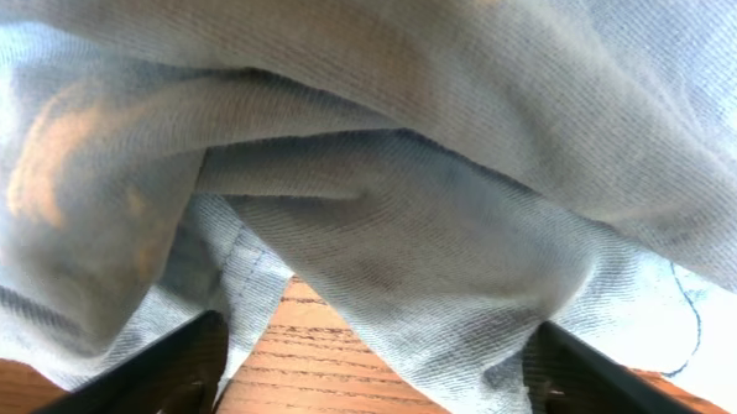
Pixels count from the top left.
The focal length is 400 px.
Gripper-view vertical move to the blue cloth at pixel (402,216): up
the blue cloth at pixel (402,216) sideways correction: 0.6 cm to the right
